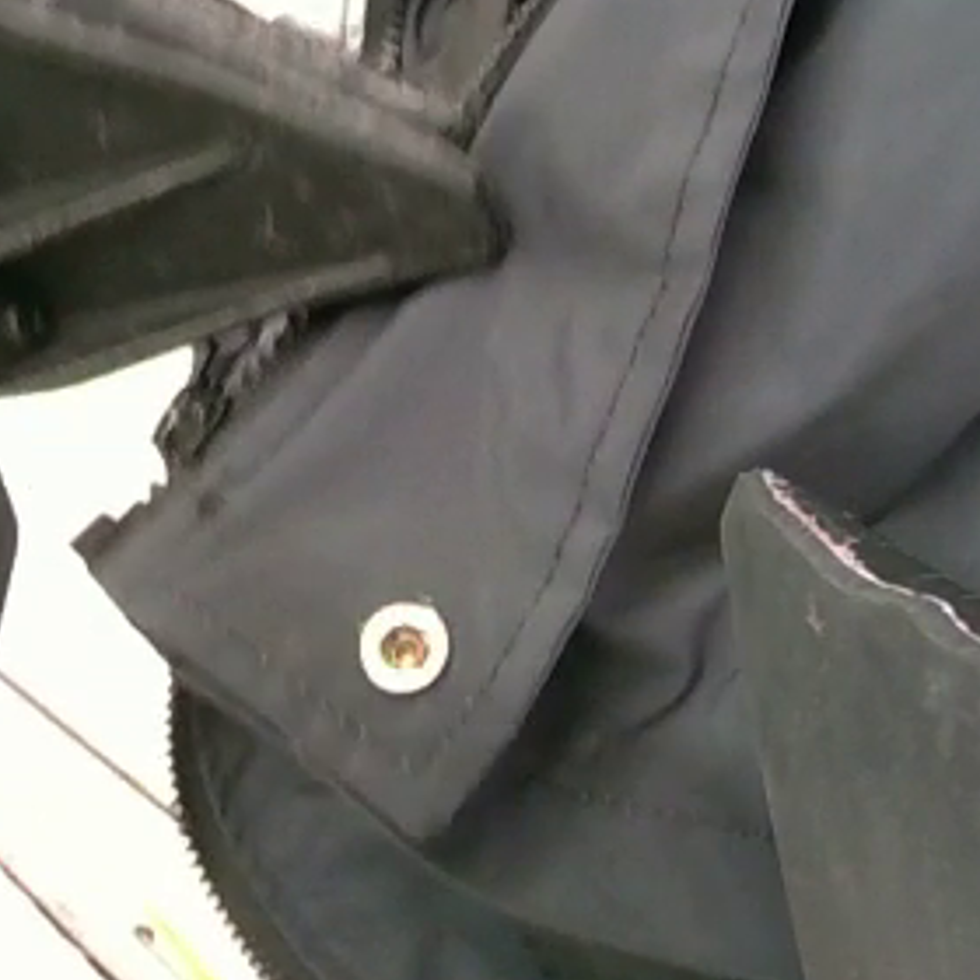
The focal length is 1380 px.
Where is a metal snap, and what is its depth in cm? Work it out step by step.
Location: (404, 638)
Opposite edges: (406, 603), (406, 694)
Span in the image = 694 - 603 = 91 px
Actual span ≈ 1.1 cm
Depth = focal length * actual span / span in the image = 1380 * 1.1 / 91 = 16.7 cm
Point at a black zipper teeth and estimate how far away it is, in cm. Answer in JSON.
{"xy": [264, 946], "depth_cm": 28.6}
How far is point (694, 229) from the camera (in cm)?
16.2
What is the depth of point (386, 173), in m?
0.180
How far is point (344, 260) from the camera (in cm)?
18.9
